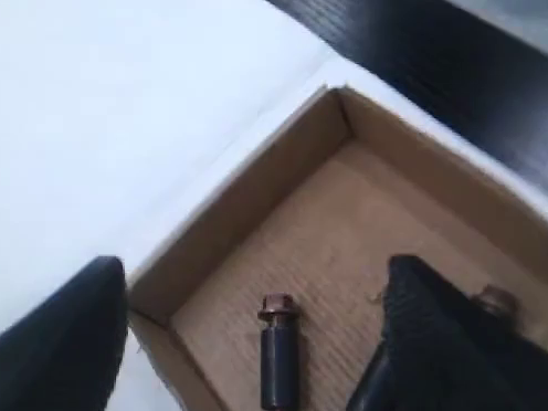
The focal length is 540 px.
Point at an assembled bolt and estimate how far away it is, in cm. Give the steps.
Pixel: (277, 362)
Edges: (260, 362), (299, 362)
Apparent span = 299 − 260 = 39 px
Real span ≈ 1.9 cm
Depth = focal length × real span / apparent span = 540 × 1.9 / 39 = 26.3 cm
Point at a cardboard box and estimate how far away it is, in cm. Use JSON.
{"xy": [236, 202], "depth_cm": 29.2}
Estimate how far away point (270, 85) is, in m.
0.36
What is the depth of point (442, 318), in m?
0.09
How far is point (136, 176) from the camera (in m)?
0.36
